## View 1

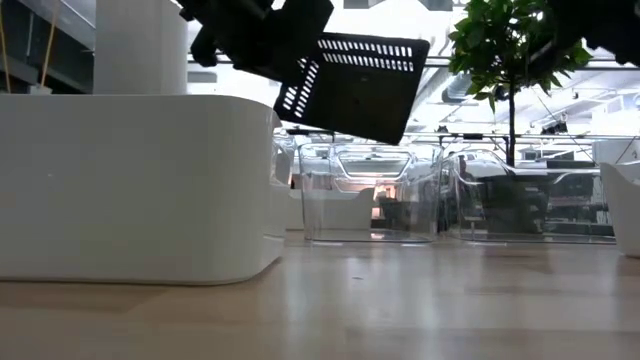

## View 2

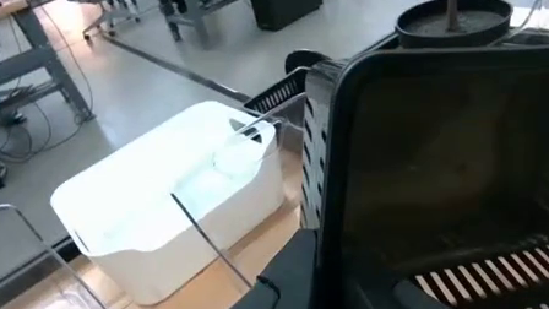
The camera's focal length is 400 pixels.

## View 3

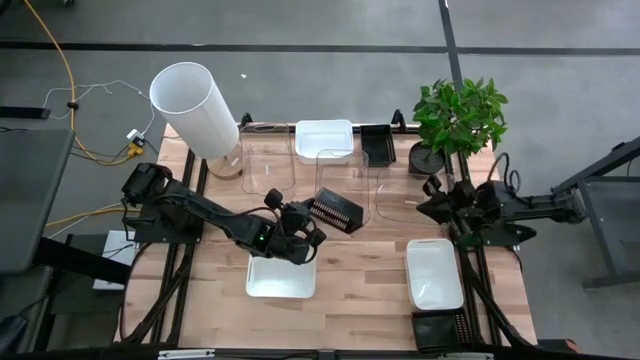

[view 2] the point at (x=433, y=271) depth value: 0.18 meters
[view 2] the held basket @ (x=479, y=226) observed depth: 0.18 meters
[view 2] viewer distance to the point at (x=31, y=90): 3.16 meters
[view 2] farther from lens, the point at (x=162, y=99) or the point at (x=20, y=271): The point at (x=162, y=99)
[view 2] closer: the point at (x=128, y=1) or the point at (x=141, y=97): The point at (x=141, y=97)
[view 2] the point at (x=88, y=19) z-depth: 4.34 meters
